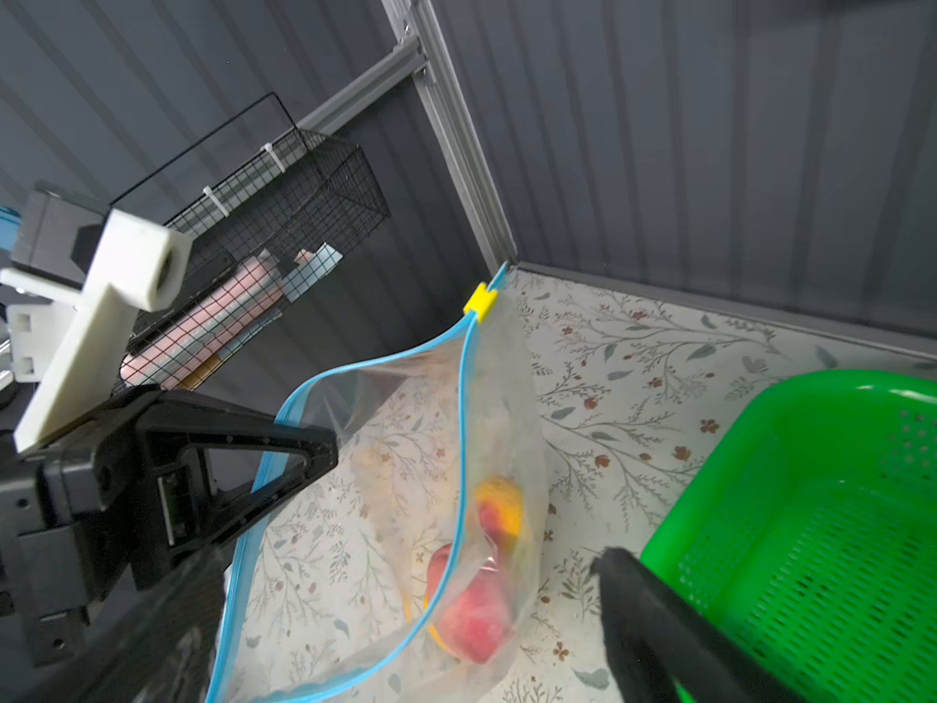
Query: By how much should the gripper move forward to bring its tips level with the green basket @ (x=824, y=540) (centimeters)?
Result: 15.2 cm
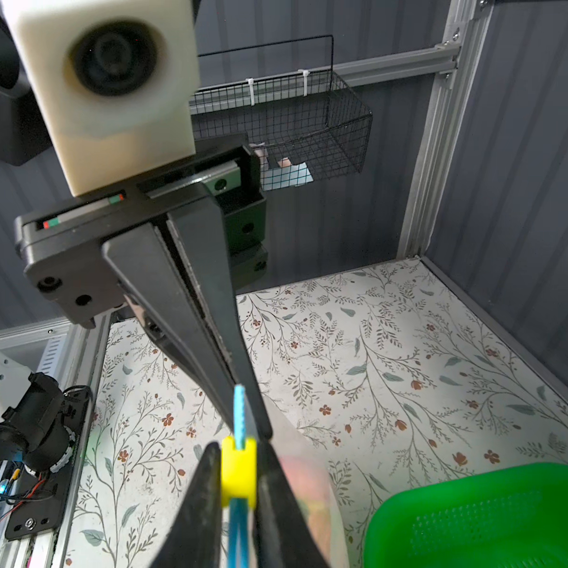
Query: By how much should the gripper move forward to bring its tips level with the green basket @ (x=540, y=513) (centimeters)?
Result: 13.0 cm
